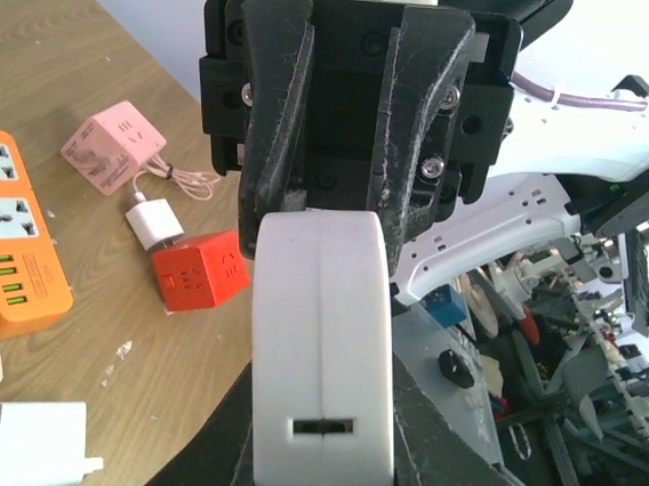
### Which half of the photo should I crop off to remove the orange power strip, right or left?
Left.

### Starting a slow upward pan at the bottom of the picture, which would a viewer see before the other: the white adapter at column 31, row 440 or the orange power strip?
The white adapter.

